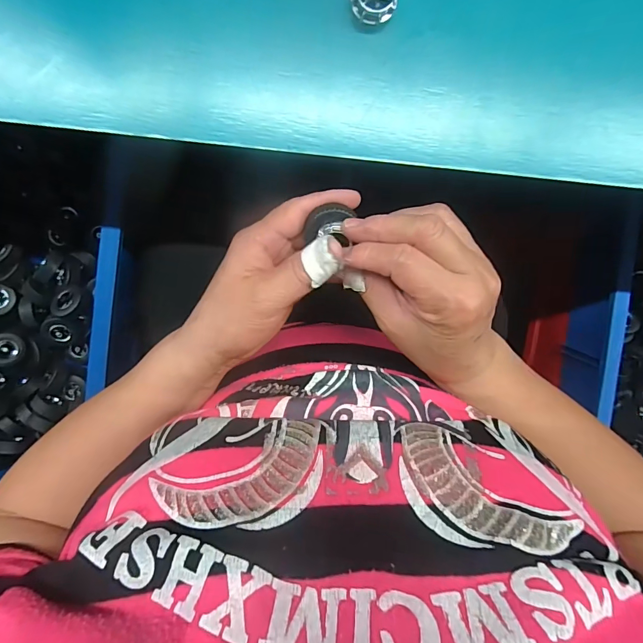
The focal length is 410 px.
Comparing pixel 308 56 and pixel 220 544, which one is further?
pixel 308 56

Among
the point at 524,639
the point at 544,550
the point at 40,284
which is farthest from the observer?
the point at 40,284

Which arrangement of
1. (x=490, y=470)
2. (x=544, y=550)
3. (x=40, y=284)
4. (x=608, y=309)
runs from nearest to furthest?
(x=544, y=550) < (x=490, y=470) < (x=40, y=284) < (x=608, y=309)

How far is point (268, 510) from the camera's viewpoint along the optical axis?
191 millimetres

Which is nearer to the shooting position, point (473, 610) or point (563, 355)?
point (473, 610)

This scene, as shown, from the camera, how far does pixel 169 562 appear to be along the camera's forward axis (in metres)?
0.174

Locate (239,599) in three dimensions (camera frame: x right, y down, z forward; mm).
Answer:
(-32, 103, 161)

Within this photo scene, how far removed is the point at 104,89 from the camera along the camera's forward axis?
212 millimetres

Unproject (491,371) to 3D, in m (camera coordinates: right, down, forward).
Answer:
(0.111, 0.031, 0.277)

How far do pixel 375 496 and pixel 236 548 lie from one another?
6.7 centimetres

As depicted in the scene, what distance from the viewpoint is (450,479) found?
0.206 m

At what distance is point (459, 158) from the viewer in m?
0.237

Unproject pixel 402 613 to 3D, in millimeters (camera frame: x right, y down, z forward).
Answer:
(29, 104, 159)

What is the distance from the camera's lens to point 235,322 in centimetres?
24.3

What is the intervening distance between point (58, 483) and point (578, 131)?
39.2 cm

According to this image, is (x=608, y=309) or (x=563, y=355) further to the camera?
(x=563, y=355)

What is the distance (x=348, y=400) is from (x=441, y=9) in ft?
0.787

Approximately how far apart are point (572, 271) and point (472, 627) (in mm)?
509

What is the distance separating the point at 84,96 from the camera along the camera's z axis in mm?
210

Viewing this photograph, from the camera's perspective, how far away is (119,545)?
0.588ft

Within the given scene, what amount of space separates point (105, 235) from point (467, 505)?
345 mm

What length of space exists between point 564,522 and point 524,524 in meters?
0.024

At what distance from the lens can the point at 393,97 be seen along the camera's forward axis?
228mm
